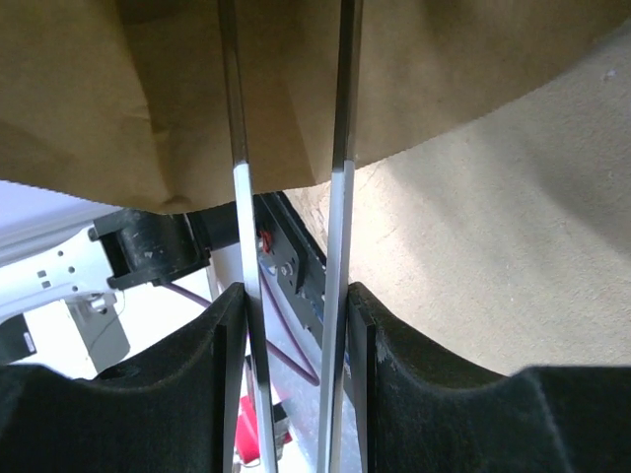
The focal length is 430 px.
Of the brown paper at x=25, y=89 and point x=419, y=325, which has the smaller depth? the brown paper at x=25, y=89
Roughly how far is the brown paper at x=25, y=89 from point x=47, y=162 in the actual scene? 2.1 cm
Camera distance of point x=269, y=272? 50.9 cm
